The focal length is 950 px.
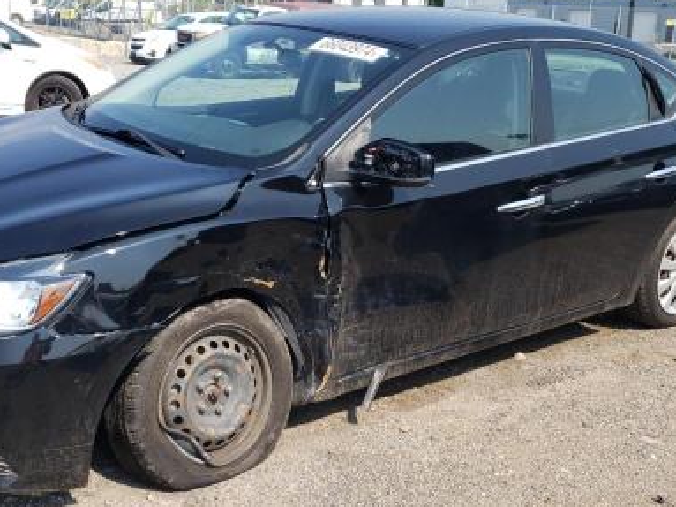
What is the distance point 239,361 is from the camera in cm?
336

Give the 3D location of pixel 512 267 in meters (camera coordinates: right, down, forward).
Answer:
(0.76, 0.06, 4.19)

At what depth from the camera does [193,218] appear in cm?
316

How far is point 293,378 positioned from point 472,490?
0.78 meters

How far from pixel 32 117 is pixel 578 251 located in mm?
2645

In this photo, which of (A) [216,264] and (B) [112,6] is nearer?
(A) [216,264]

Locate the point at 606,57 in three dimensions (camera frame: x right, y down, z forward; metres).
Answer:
(1.34, -0.98, 4.81)

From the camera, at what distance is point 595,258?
4.64m

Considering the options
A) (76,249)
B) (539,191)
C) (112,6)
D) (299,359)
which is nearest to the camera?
(76,249)

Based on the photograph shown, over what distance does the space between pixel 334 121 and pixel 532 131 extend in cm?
108

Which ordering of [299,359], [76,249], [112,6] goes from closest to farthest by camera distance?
[76,249]
[299,359]
[112,6]

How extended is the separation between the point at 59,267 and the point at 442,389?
213 cm

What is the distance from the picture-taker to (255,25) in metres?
4.68

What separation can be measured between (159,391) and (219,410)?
285mm

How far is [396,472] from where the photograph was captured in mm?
3633

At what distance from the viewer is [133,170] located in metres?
3.41

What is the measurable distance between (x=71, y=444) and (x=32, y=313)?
0.46 m

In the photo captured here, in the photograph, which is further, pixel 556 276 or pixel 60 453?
pixel 556 276

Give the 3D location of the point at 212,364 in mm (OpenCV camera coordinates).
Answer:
(-437, 387, 3281)

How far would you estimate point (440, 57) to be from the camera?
3973mm

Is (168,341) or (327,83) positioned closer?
(168,341)

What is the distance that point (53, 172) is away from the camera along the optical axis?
341 cm

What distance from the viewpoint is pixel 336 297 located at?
3.57 meters
